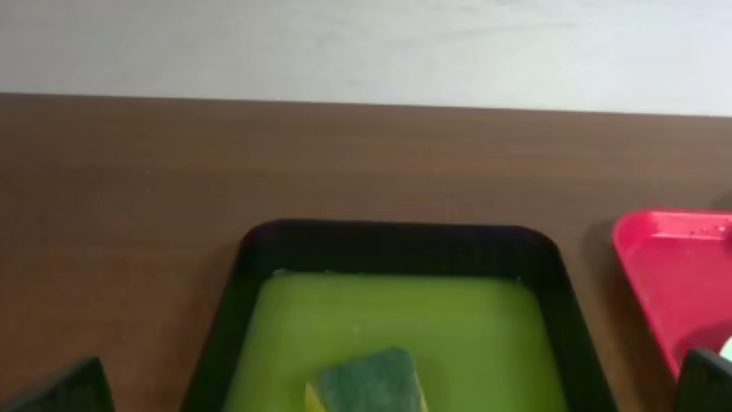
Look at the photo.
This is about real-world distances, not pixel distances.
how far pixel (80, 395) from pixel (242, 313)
Looks like 242 mm.

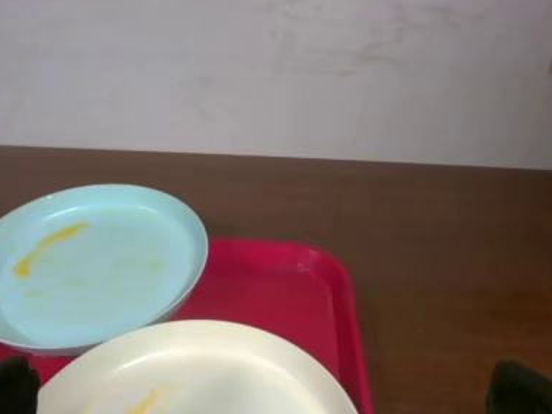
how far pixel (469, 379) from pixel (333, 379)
Looks like 102 mm.

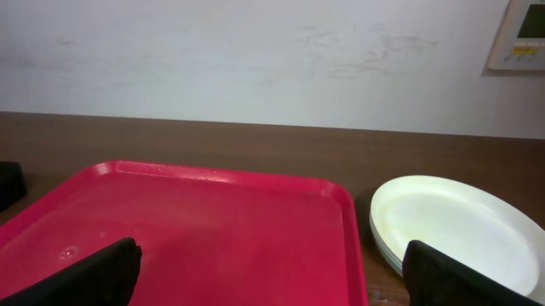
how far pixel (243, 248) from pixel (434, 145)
Looks like 438 mm.

